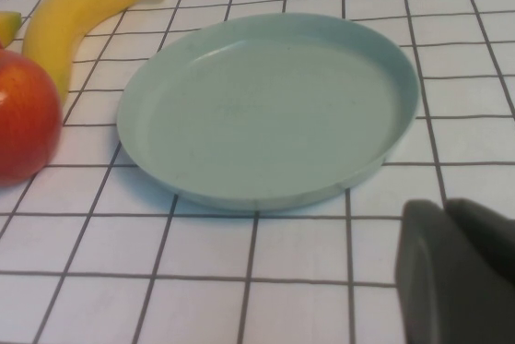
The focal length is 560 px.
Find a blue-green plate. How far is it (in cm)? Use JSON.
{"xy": [263, 112], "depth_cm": 36.8}
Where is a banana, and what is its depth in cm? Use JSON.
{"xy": [88, 0], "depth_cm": 46.2}
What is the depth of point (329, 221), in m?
0.294
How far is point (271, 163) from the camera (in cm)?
33.0
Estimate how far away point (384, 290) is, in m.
0.259
